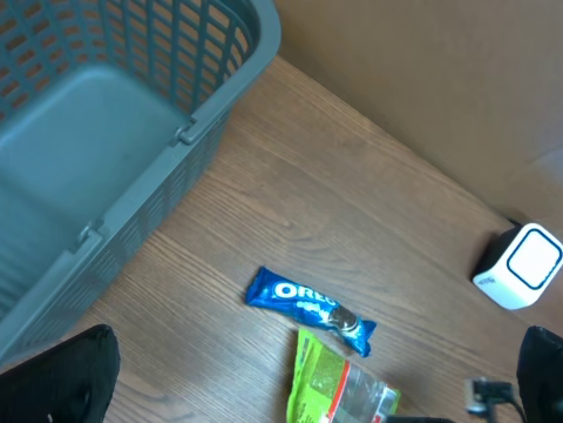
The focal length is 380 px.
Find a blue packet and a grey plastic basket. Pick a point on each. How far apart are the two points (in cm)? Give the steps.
Blue packet: pixel (277, 294), depth ≈ 51.6 cm
Grey plastic basket: pixel (92, 87), depth ≈ 54.8 cm
Gap in the image plane ≈ 39.9 cm
Depth gap = 54.8 - 51.6 = 3.2 cm
Distance = √(gap in the image plane² + depth gap²) = √(39.9² + 3.2²) = 40.0 cm
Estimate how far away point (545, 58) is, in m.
0.47
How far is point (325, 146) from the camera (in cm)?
65.0
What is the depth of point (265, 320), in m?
0.53
